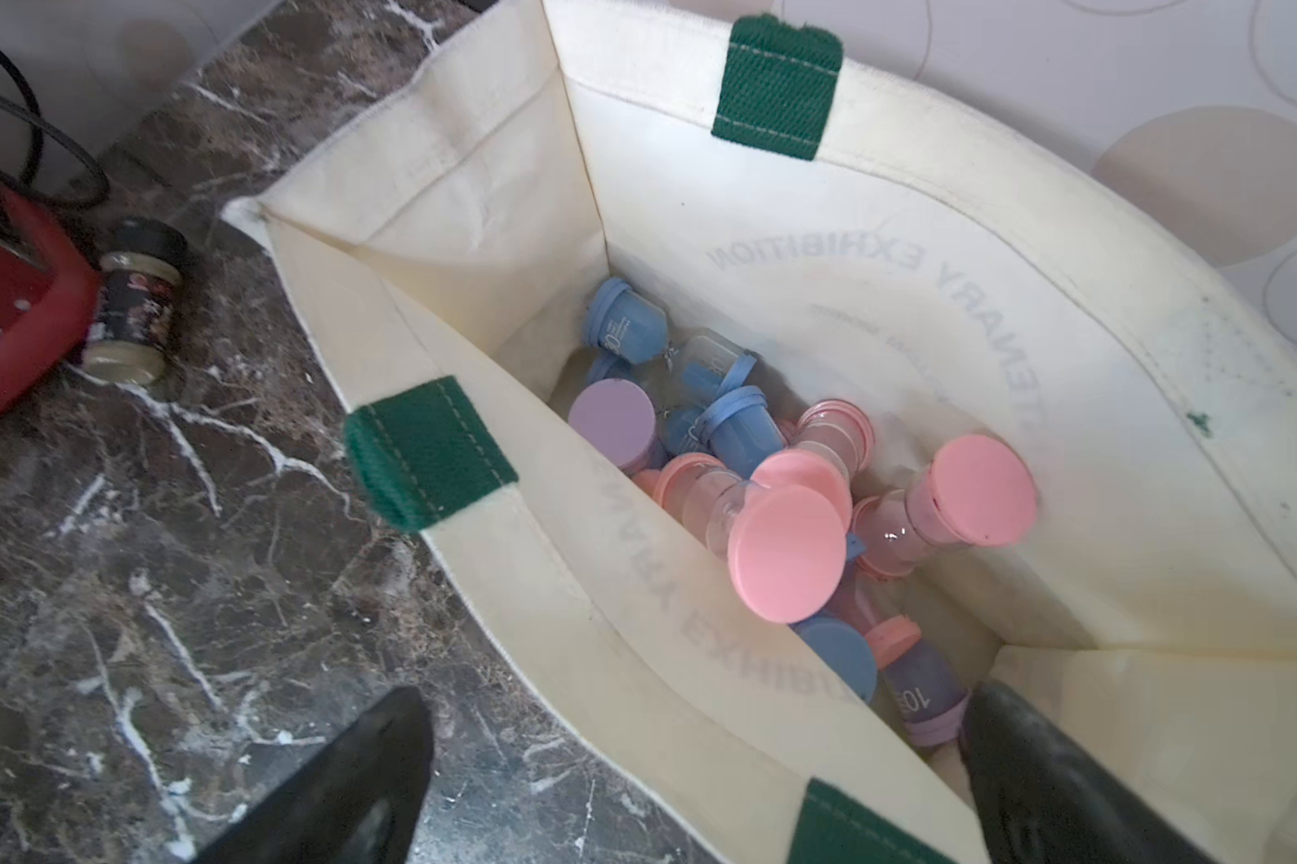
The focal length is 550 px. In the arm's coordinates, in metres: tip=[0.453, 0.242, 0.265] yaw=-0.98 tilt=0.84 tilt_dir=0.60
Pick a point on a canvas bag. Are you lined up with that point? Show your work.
Canvas bag: pixel (1234, 610)
Spot straight below the gripper: (700, 682)
Gap right in the image ~ 0.165 m
Gap up in the image ~ 0.020 m
Image right, in the arm's axes = (cos(yaw), sin(yaw)) = (cos(-0.98), sin(-0.98)) = (0.557, -0.830)
Image up, in the arm's axes = (-sin(yaw), cos(yaw)) = (0.830, 0.557)
Move = gap right * image right + gap up * image up = 0.165 * (0.557, -0.830) + 0.020 * (0.830, 0.557) = (0.109, -0.126) m
Goal = tip + move = (0.453, 0.242) + (0.109, -0.126) = (0.562, 0.116) m
Distance to move = sqrt(0.109**2 + (-0.126)**2) = 0.167 m
Lined up (within 0.02 m)? 0.167 >= 0.02, so no
